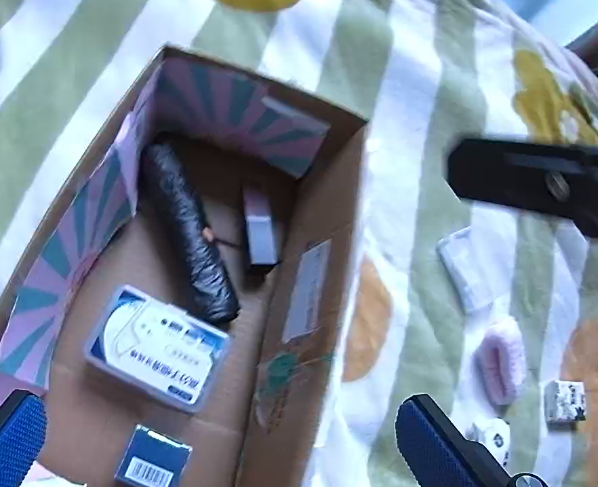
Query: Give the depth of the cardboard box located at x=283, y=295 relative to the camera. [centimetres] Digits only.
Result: 30.2
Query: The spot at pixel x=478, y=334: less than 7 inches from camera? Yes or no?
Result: No
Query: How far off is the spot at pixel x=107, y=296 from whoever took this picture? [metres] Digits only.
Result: 0.283
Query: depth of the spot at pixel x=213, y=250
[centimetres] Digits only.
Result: 30.3
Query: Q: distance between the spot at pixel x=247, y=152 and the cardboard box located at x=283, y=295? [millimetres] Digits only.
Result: 139
